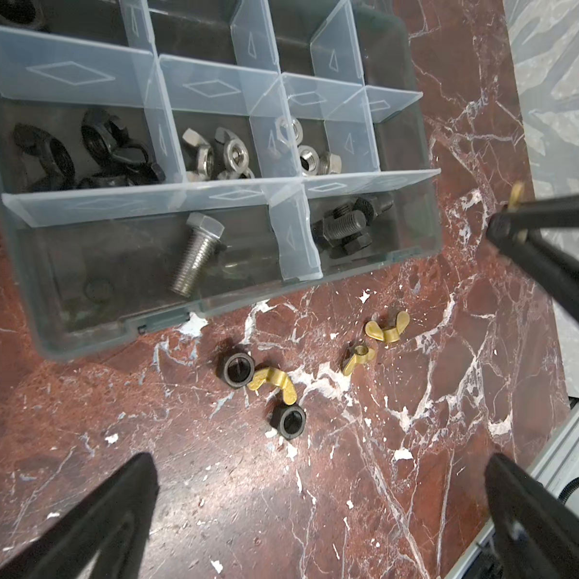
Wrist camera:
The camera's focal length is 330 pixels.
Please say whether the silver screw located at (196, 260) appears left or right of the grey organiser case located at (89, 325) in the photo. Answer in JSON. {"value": "right"}
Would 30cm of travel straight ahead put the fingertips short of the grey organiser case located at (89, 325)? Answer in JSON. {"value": false}
